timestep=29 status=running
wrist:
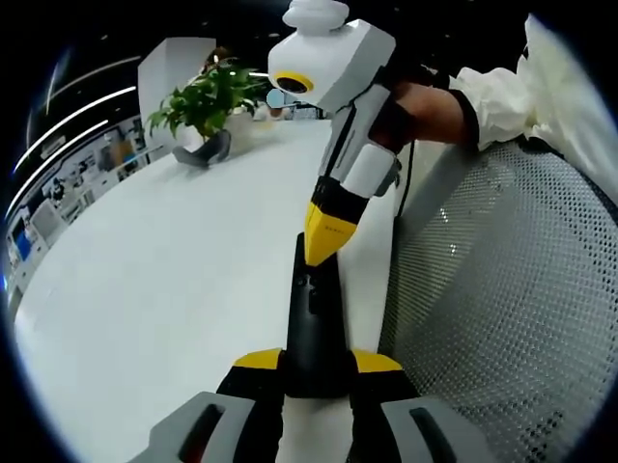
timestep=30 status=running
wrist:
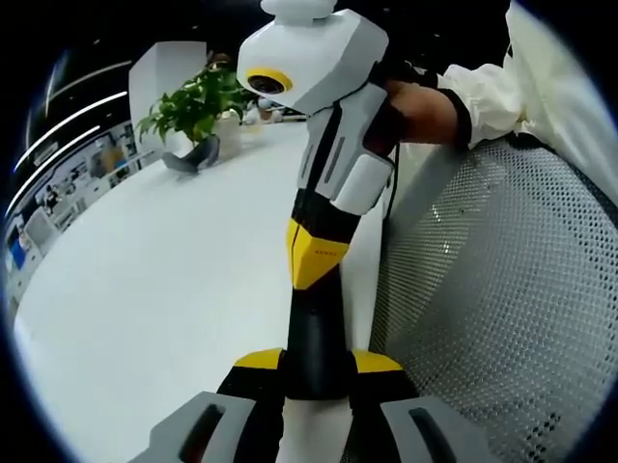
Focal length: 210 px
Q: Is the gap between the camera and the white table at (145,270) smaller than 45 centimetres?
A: Yes
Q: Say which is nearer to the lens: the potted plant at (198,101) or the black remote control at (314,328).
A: The black remote control
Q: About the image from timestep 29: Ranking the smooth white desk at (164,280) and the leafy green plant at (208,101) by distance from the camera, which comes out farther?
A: The leafy green plant
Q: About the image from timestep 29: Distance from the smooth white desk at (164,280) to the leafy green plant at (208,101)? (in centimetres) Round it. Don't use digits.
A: Fifty centimetres
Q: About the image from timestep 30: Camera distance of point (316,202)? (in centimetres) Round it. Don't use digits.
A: Ten centimetres
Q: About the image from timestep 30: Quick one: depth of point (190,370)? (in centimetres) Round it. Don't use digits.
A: Eleven centimetres
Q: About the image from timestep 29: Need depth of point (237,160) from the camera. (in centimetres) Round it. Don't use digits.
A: Forty-seven centimetres
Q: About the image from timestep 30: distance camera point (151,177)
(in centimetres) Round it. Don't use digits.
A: Forty-nine centimetres
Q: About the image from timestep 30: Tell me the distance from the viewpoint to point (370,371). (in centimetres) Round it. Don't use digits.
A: Eight centimetres
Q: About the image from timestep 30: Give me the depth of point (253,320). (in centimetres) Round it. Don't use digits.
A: Fifteen centimetres
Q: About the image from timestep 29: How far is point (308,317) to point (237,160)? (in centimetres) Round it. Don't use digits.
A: Forty-eight centimetres
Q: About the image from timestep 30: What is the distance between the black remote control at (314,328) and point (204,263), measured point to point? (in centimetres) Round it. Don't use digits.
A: Fourteen centimetres
